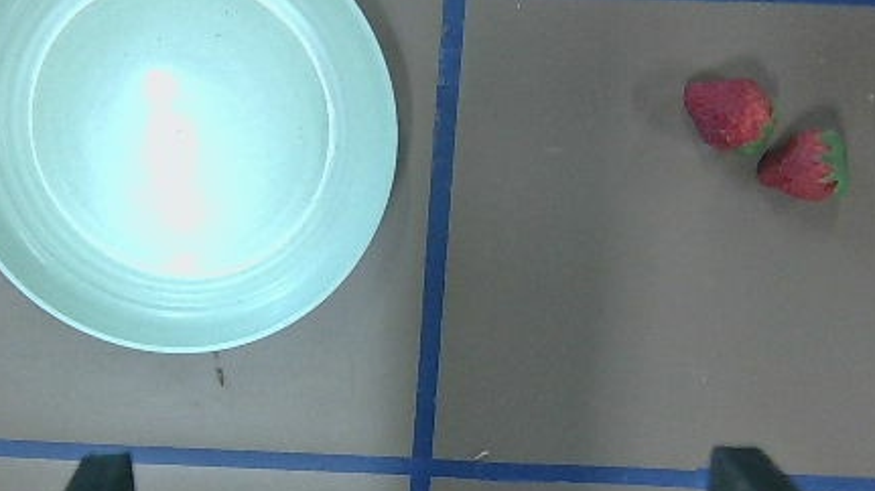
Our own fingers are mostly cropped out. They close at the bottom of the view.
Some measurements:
How far forward of the tool tip is the plate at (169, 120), along the tool axis? Answer in a sentence. I'd say 28 centimeters.
If I want the fingers aimed exactly at the plate, how do I shift them without going forward? Answer in a sentence. Translate 10 centimeters to the left and 4 centimeters up.
